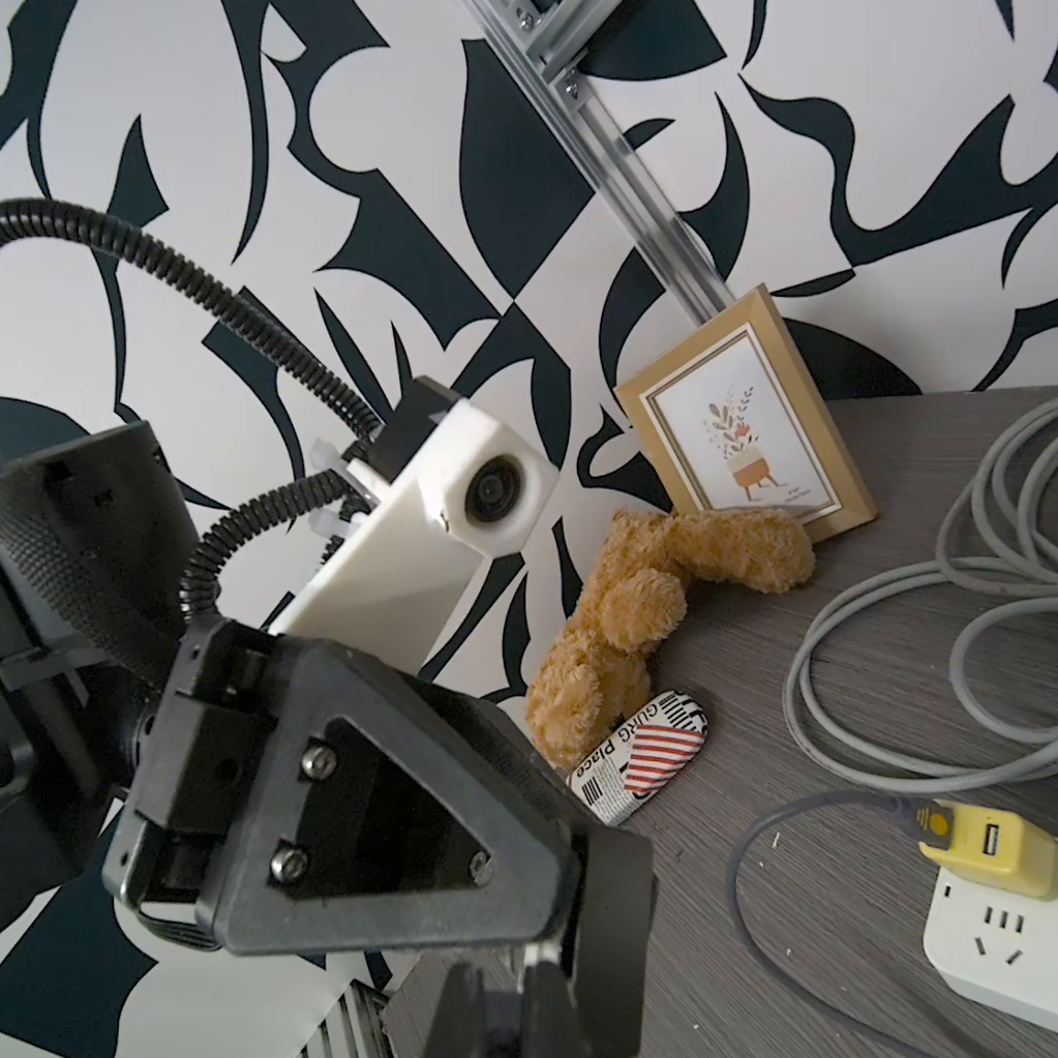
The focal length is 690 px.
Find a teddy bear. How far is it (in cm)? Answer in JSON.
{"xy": [749, 547], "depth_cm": 55.9}
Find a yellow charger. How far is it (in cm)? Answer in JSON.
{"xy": [997, 853], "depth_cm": 29.2}
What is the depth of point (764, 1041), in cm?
39.2
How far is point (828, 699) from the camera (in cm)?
49.0
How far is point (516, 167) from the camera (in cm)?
62.5
